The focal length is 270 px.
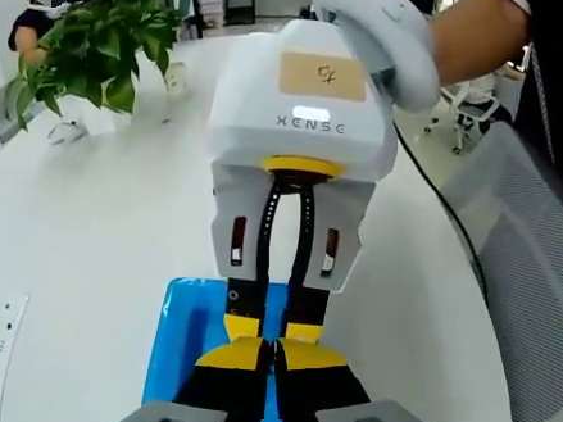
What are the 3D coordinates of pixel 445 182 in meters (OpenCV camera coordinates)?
(0.257, -0.045, 0.367)

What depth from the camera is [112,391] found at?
0.564 feet

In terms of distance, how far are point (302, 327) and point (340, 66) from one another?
0.443 ft

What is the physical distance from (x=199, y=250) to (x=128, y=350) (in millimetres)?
138

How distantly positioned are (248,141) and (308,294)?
0.102 metres

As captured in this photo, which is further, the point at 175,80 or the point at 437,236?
the point at 175,80

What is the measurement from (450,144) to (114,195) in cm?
240.1

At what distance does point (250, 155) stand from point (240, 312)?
0.324 feet

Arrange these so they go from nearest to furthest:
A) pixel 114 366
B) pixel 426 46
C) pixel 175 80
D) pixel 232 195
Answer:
pixel 426 46 < pixel 232 195 < pixel 114 366 < pixel 175 80

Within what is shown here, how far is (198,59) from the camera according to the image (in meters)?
0.921

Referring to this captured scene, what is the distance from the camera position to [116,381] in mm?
180

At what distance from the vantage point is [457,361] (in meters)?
0.200

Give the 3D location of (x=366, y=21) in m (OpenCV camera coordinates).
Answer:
(0.029, -0.064, 0.072)

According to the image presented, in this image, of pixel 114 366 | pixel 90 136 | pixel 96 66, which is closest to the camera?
pixel 114 366

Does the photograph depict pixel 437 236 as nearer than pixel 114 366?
No

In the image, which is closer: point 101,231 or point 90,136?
point 101,231

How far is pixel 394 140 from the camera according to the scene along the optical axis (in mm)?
83

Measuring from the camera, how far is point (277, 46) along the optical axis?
7.3 cm

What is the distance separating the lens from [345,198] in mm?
142

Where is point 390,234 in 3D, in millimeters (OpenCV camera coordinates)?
(136, 28, 319)

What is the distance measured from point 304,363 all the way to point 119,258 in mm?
281

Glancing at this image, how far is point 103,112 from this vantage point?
0.455 m

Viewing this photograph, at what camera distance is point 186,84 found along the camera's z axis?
0.693 meters
